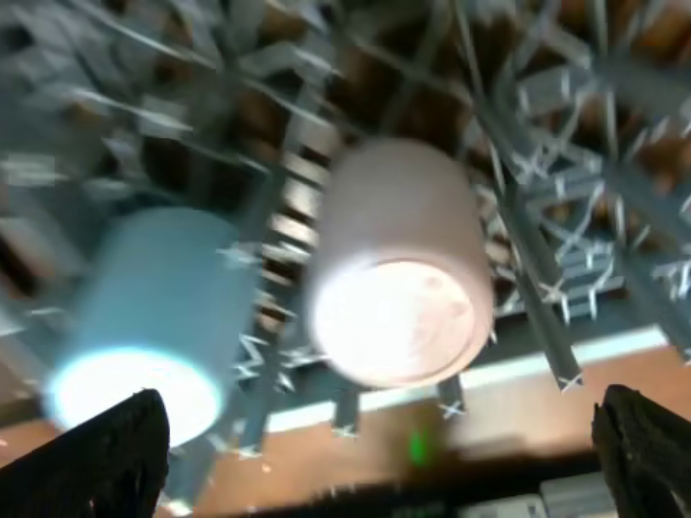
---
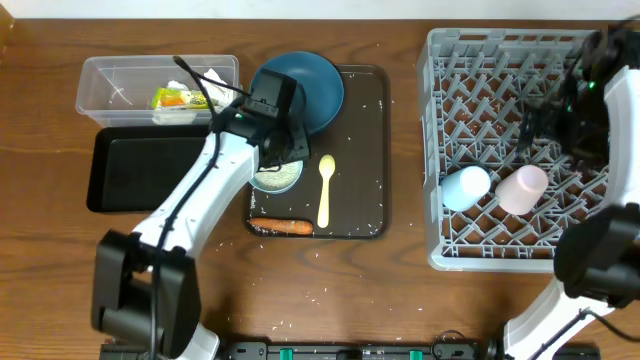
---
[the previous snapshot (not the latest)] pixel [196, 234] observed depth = 21.0 cm
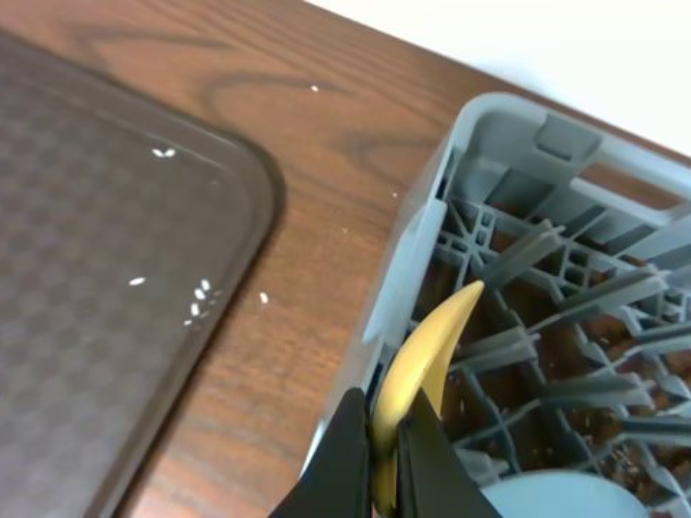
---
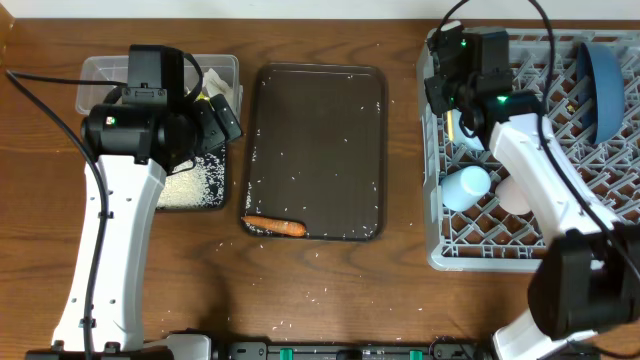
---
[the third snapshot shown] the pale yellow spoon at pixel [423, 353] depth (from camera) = 8.9 cm
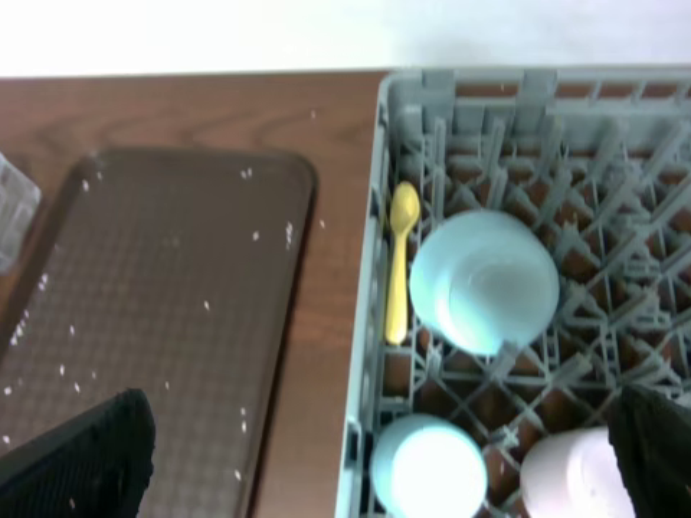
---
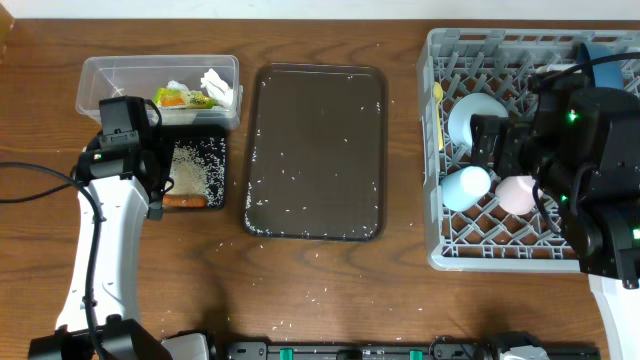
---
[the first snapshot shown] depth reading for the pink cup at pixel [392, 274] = 13.4 cm
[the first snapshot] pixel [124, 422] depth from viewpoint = 8.2 cm
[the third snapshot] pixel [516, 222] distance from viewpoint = 28.8 cm
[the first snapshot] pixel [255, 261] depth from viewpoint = 17.8 cm
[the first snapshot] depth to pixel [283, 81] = 21.7 cm
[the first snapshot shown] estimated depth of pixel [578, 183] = 22.7 cm
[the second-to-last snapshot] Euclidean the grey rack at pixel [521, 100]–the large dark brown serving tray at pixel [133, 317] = 44.4 cm
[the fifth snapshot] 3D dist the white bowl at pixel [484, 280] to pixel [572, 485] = 14.1 cm
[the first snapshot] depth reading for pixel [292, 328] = 28.3 cm
